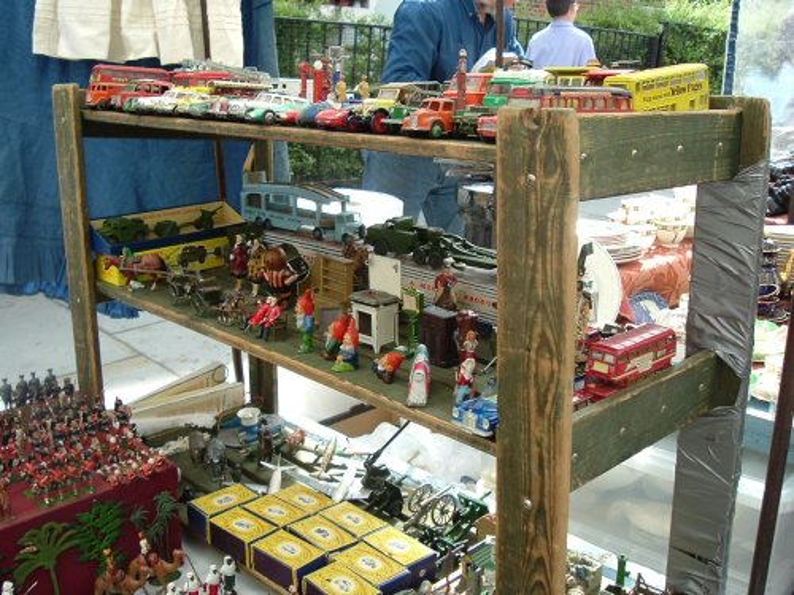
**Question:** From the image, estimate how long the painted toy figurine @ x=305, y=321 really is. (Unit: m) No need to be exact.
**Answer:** 0.1

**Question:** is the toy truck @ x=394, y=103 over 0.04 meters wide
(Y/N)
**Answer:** Y

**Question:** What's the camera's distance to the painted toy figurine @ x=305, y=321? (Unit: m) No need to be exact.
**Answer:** 1.8

